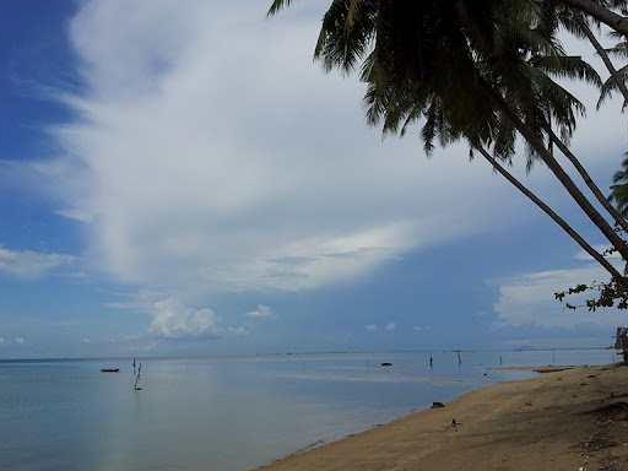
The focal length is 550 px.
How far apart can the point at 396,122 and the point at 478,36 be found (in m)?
5.70

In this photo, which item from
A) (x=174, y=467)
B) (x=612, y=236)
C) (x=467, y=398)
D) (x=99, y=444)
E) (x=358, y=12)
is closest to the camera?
(x=358, y=12)

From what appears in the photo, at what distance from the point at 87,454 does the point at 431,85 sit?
16.0 m

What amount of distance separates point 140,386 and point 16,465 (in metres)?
38.3

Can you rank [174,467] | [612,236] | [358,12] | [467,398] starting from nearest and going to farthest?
[358,12], [612,236], [174,467], [467,398]

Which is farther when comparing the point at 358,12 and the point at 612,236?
the point at 612,236

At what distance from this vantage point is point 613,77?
15.6 metres

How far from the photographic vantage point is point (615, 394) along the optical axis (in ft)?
56.5

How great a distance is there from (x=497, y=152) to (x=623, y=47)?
17.6ft

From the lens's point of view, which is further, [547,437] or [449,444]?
[449,444]

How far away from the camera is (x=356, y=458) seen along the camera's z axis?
14365 millimetres

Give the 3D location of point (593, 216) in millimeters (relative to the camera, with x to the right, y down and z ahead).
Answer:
(6095, -413, 12247)

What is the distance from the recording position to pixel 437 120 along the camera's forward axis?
1754 cm

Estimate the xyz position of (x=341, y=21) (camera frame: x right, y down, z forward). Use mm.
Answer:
(503, -3950, 10244)

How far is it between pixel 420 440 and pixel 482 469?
21.9ft

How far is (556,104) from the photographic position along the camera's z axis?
50.7ft

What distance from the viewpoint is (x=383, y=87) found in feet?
35.5

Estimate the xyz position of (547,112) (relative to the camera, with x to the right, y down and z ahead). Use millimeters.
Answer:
(6719, -3548, 16140)

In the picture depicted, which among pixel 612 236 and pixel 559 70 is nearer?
pixel 612 236

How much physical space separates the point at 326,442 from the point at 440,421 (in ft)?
14.6

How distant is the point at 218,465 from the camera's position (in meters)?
15.7

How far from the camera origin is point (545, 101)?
624 inches

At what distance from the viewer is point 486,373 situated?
196 ft
